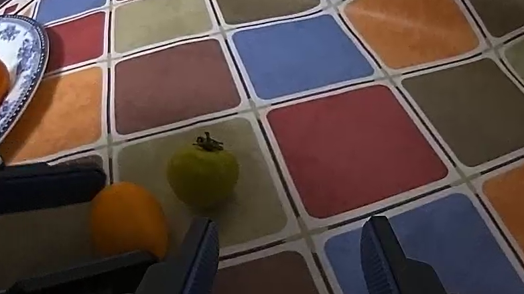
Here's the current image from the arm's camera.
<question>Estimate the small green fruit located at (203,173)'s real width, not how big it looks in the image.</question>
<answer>2.7 centimeters</answer>
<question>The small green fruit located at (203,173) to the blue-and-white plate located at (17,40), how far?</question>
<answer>21.5 centimeters</answer>
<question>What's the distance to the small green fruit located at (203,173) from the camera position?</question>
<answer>15.7 centimeters</answer>
